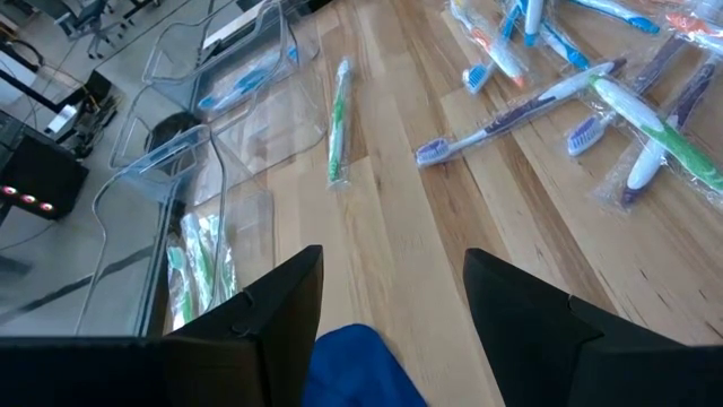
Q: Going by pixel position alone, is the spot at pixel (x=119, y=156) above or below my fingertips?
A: above
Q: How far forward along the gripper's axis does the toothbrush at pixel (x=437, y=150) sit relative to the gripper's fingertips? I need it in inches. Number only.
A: 9
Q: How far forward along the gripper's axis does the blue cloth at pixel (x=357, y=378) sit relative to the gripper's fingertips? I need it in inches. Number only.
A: 4
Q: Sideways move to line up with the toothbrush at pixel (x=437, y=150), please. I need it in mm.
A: right 56
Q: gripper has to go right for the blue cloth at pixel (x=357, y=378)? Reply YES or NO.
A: NO
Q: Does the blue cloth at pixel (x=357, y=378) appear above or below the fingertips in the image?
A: below
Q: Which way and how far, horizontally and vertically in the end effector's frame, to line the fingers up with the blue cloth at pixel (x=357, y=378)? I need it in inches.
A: left 1, down 6
